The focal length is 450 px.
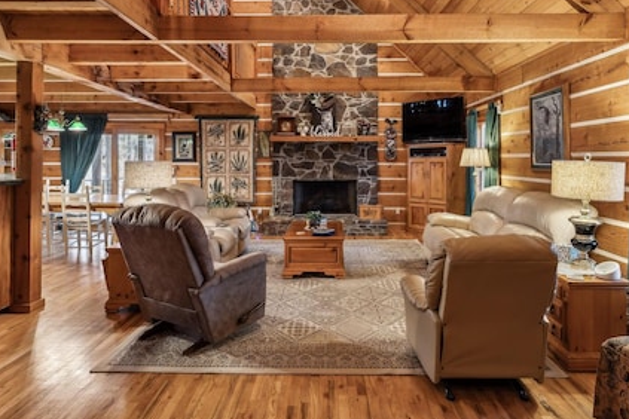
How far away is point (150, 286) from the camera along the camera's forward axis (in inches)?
134

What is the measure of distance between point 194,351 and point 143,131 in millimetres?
6883

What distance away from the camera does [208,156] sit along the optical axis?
8.84 metres

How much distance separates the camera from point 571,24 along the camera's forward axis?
11.7 feet

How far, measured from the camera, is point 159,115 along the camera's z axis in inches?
351

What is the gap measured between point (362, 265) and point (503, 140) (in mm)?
2740

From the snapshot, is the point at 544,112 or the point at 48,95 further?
the point at 48,95

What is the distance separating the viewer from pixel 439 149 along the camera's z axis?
7.89m

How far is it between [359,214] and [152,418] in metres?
6.55

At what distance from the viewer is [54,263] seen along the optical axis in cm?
617

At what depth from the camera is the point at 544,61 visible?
492 cm

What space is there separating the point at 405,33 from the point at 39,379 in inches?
143

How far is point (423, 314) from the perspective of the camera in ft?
9.41

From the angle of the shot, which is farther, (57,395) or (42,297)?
(42,297)

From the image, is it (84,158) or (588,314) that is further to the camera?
(84,158)

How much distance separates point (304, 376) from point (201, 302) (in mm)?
841

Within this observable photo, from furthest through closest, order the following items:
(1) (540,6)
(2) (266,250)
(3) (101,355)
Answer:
(2) (266,250) > (1) (540,6) > (3) (101,355)

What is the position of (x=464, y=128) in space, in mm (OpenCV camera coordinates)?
(2568, -1401, 7540)

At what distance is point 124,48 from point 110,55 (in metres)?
0.15

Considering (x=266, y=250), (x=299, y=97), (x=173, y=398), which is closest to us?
(x=173, y=398)

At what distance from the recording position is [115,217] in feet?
10.6

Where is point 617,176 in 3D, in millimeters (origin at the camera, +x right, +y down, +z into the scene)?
(2133, -242, 3108)

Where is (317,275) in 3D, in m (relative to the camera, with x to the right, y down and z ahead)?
(0.04, 0.78, 5.46)
